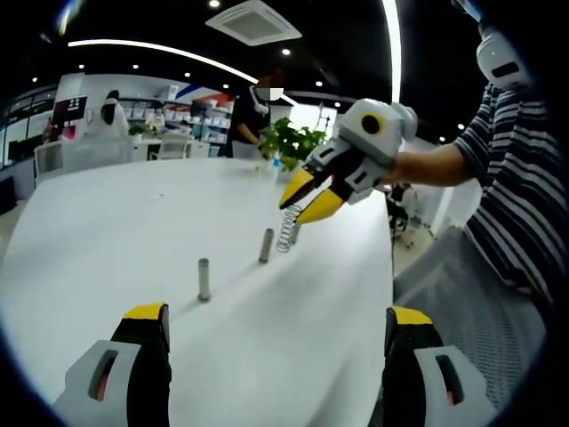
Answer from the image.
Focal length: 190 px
The estimated depth of point (410, 295) from the camera is 261 mm.
The estimated depth of point (314, 224) from the camera is 494 mm.
The estimated depth of point (383, 227) from the camera is 626 mm.
The estimated depth of point (323, 309) from the camera is 229 mm.
The estimated depth of point (247, 206) from the camera is 510 mm.
The estimated depth of point (237, 196) from the camera is 578 mm.
